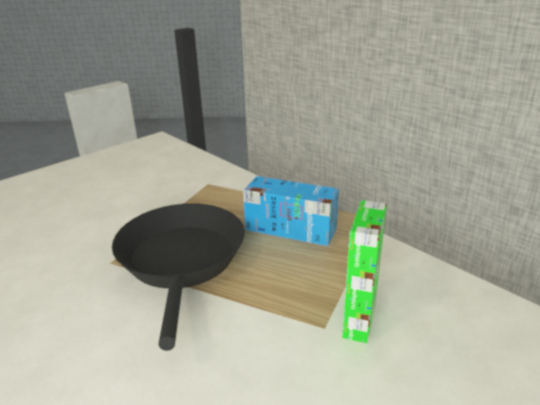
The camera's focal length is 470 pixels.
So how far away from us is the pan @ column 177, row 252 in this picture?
I'd estimate 879 mm.
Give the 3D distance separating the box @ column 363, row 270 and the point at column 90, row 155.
Just about 954 mm.
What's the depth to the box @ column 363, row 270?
I'd say 617 mm.
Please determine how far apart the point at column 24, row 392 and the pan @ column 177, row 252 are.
Estimated: 343 mm.
